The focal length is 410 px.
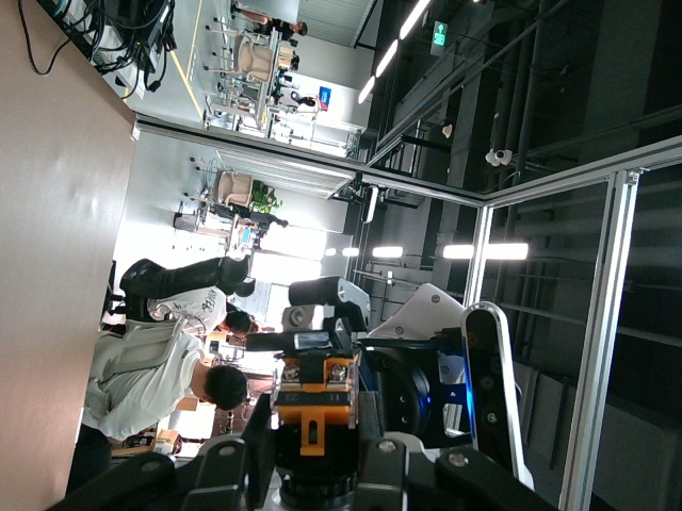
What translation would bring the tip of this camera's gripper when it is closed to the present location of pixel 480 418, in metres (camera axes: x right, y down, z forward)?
(0.079, 0.018, 0.043)

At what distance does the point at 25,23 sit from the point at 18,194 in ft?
0.863

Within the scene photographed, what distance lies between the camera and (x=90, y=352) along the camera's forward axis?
1.131 metres

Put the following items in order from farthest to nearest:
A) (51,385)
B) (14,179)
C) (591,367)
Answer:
(51,385) → (591,367) → (14,179)

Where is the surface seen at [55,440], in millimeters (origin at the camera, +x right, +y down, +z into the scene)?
(-720, 450, 1021)

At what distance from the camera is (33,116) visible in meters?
0.683

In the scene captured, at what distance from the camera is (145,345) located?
1985 mm

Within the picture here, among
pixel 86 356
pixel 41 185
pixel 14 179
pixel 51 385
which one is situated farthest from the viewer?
pixel 86 356

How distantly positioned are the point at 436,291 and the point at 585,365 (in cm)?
77.6

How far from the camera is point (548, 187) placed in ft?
3.774

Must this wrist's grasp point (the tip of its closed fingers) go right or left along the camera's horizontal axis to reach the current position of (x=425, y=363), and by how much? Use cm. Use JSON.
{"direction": "right", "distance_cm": 5.5}

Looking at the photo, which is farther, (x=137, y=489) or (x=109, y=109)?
(x=109, y=109)

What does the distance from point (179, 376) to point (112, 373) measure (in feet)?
0.958

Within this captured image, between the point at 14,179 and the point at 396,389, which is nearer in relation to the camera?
the point at 396,389

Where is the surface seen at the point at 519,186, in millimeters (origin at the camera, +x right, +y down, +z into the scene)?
(543, -228, 1276)

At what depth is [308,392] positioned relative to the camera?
135 millimetres

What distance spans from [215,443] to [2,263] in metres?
0.767

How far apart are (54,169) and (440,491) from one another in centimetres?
92.0

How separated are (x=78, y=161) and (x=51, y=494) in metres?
0.860

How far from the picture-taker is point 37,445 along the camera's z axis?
92.9cm

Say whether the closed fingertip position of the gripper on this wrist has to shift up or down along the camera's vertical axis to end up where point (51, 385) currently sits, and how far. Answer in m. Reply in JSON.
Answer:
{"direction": "down", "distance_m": 0.227}

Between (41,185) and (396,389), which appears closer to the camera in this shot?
(396,389)

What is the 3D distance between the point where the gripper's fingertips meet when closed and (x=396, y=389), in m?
0.067

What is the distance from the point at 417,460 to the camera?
0.120 meters

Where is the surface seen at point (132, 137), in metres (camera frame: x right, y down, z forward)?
(-0.592, -0.342, 1.146)

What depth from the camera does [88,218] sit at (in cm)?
97.2

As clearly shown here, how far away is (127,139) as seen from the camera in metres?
1.114
